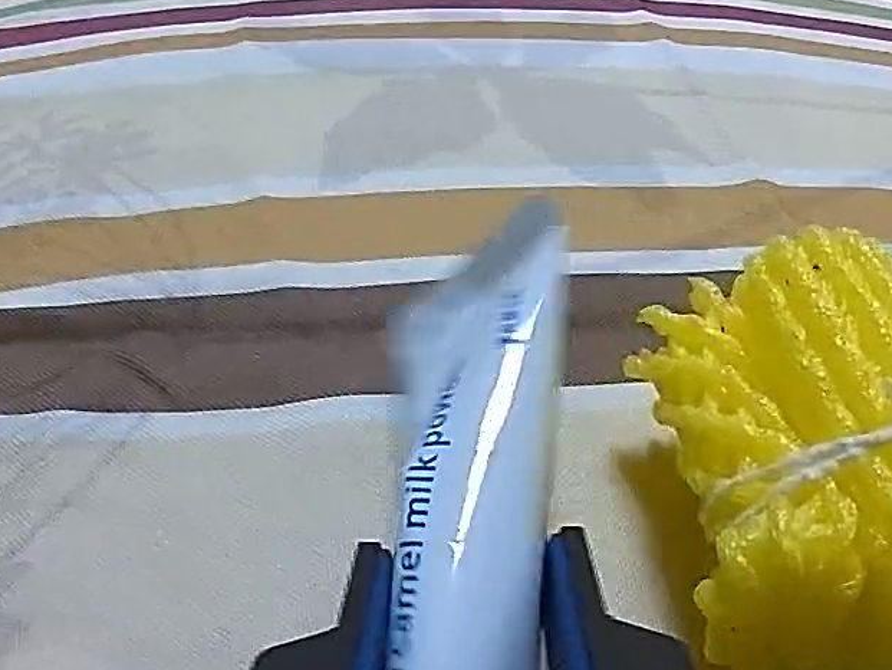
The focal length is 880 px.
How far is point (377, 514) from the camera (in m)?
0.145
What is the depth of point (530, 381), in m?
0.130
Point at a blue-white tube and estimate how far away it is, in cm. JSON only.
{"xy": [483, 341], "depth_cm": 13.6}
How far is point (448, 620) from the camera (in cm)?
10.4
